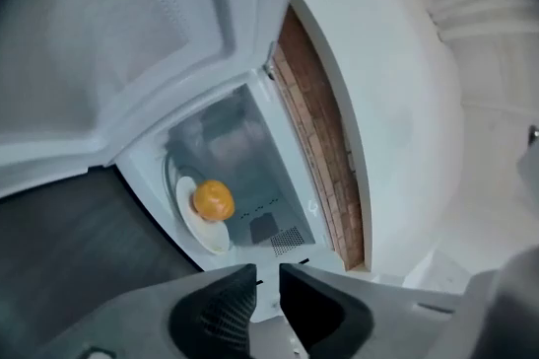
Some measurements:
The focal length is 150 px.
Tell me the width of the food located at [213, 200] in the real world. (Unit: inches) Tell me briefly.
The true width of the food located at [213, 200] is 2.6 inches.
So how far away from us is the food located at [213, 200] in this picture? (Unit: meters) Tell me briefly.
The depth of the food located at [213, 200] is 0.225 meters.
